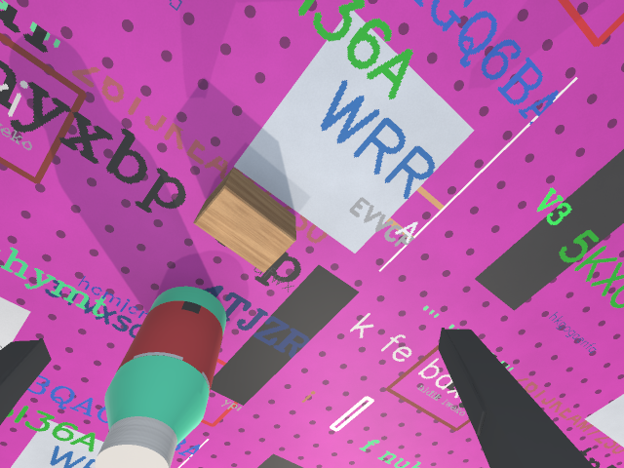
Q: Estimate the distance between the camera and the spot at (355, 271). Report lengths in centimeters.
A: 23.9cm
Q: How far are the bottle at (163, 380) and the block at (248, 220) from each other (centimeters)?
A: 8.4cm
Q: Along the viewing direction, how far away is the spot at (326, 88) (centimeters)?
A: 19.0cm
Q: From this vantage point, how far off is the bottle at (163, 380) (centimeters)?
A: 17.6cm
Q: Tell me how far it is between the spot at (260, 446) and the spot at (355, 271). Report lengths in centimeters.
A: 17.8cm
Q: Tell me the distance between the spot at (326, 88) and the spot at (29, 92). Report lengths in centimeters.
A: 14.4cm
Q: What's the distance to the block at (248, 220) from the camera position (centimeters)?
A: 18.7cm
